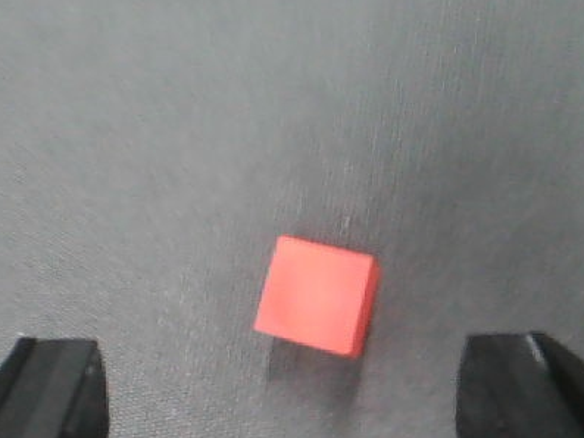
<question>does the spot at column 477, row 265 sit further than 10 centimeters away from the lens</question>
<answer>Yep</answer>
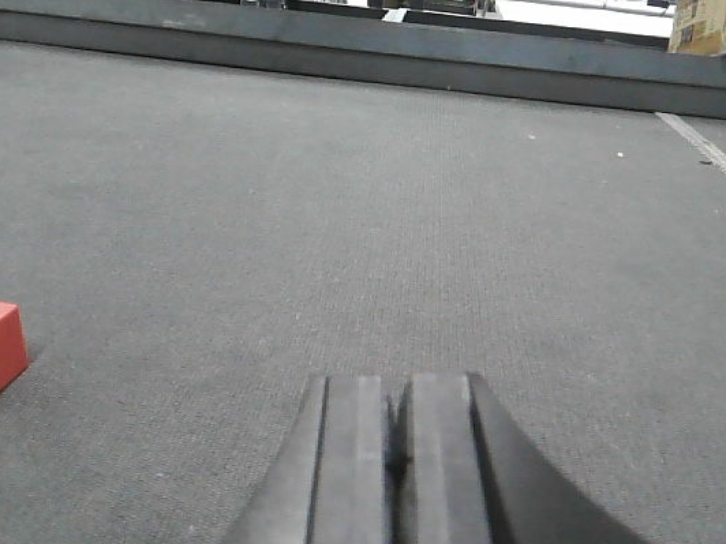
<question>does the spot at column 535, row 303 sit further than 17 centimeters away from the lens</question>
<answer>Yep</answer>
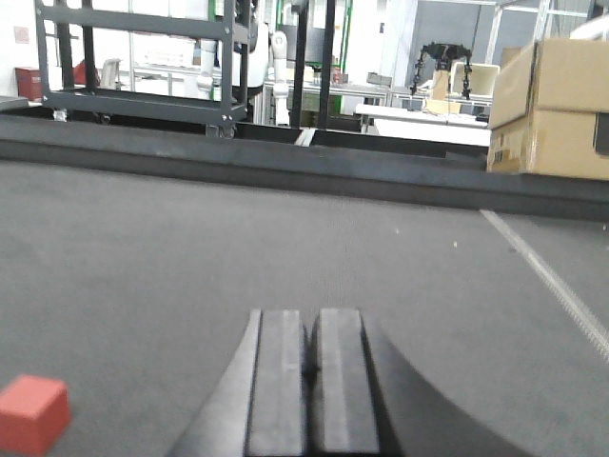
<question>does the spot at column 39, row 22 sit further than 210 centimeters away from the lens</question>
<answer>Nope</answer>
